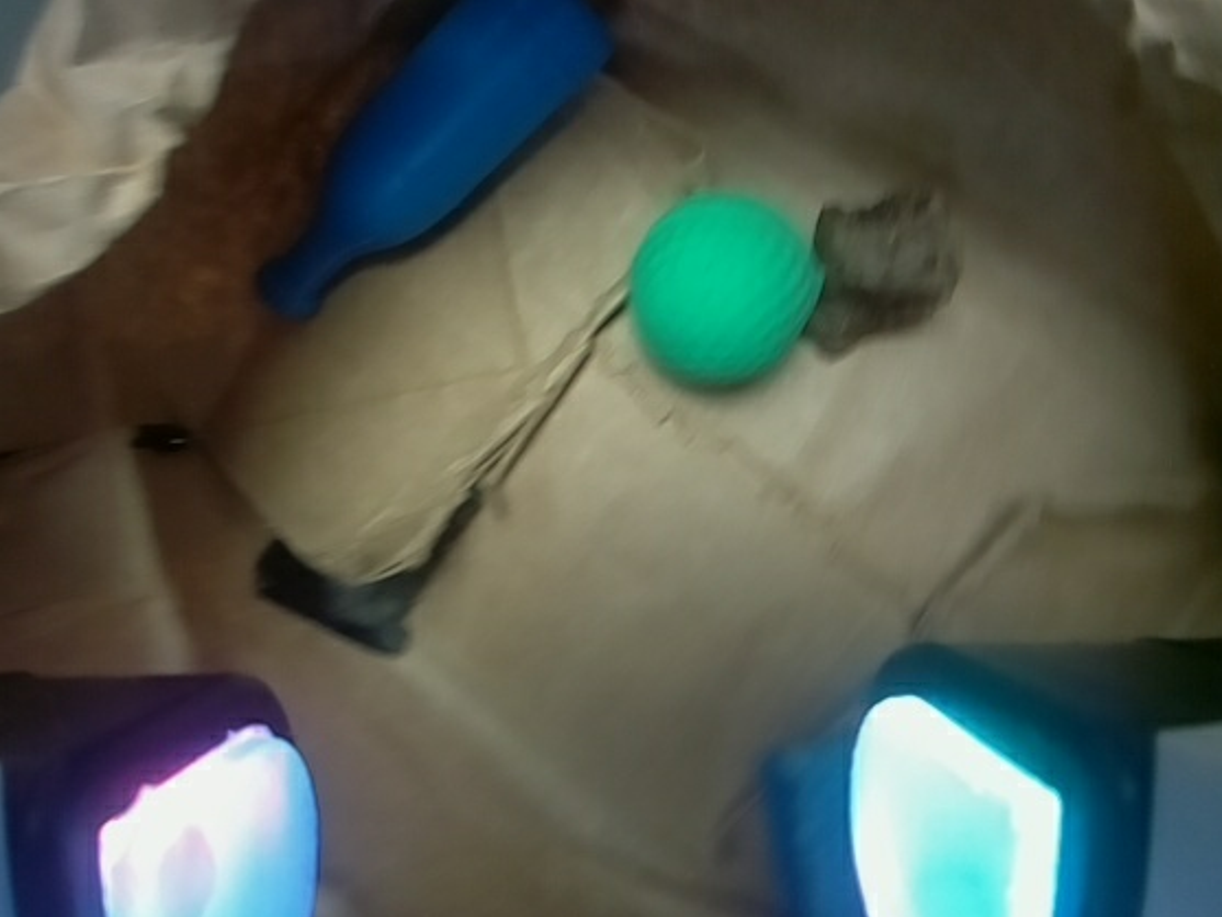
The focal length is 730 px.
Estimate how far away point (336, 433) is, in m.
0.20
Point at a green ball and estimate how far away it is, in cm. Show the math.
Location: (725, 290)
Edge pixels: (652, 357), (789, 221)
Span in pixels = sqrt((789 - 652)**2 + (357 - 221)**2) = 193 px
Real span ~ 3.9 cm
Depth = focal length * real span / span in pixels = 730 * 3.9 / 193 = 14.8 cm
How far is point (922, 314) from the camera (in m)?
0.17
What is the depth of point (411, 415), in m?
0.20
